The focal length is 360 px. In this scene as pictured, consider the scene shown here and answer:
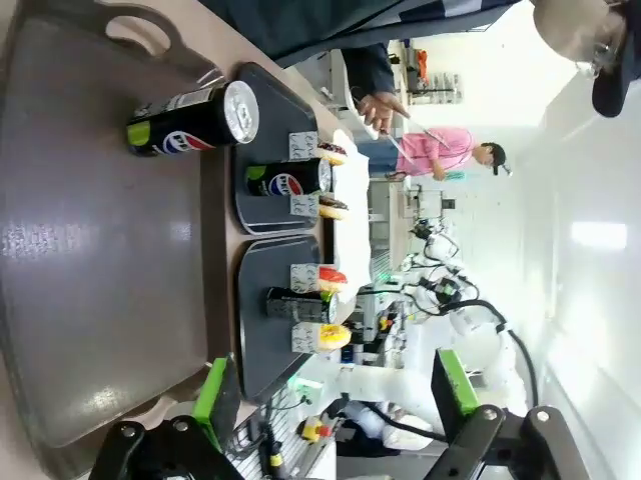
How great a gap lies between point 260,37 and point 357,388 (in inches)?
37.10

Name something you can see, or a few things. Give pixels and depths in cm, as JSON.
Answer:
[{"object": "brown tray", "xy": [90, 259], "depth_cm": 26.4}]

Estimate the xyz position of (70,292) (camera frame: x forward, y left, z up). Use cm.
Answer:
(24.3, 20.2, -3.8)

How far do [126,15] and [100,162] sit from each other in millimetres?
138

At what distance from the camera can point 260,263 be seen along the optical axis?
1.826ft

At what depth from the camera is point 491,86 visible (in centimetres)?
345.9

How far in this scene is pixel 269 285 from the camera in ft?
1.926

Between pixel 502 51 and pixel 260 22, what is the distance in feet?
13.086

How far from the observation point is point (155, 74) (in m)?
0.325

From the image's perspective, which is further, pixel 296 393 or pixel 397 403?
pixel 296 393

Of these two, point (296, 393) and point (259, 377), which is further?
point (296, 393)

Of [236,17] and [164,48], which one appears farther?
[236,17]

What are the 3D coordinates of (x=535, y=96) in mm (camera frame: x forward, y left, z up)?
(3244, -2336, 1622)

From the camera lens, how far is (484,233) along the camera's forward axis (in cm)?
399.9

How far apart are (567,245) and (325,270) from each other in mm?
2928

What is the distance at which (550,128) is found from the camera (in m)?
2.948

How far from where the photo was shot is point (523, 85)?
329.7 centimetres

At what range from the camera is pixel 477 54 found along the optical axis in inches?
137.23
